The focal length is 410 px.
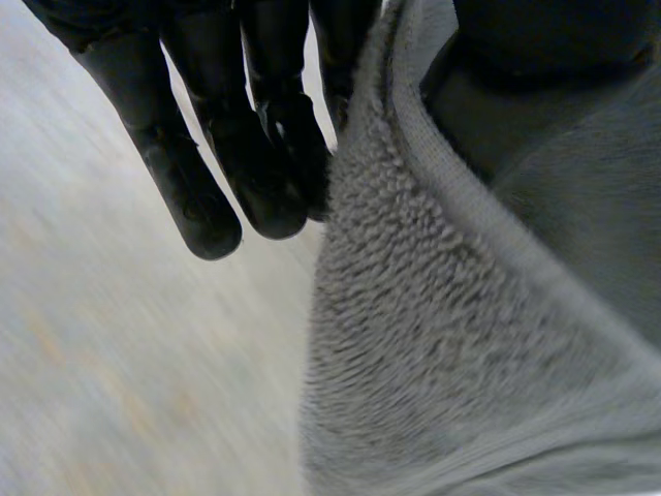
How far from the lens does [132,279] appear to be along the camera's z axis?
1.868ft

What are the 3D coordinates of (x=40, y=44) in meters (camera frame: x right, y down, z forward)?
(-0.472, -0.336, 0.653)

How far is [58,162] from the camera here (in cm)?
60.4

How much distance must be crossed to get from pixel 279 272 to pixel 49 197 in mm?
353

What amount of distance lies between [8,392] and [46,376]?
45 millimetres

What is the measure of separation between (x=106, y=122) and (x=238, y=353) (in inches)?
16.41

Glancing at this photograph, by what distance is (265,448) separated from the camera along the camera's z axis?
52.5 cm

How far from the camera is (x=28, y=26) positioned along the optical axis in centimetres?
65.9

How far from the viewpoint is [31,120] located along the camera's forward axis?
61.6 cm

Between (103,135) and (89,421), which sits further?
(103,135)

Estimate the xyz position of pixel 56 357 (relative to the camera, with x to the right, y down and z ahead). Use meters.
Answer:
(-0.362, 0.139, 0.528)

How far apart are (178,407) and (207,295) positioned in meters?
0.15

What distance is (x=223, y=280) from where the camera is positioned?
0.58m

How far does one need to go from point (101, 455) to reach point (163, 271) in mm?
243

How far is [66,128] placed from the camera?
62.0 cm

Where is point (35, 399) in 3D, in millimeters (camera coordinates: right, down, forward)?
(-376, 188, 511)

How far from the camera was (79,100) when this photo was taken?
636 mm

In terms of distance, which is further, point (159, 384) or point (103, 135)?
point (103, 135)

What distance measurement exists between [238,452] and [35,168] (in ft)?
1.65

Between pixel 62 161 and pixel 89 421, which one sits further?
pixel 62 161

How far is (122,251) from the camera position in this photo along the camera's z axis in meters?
0.58
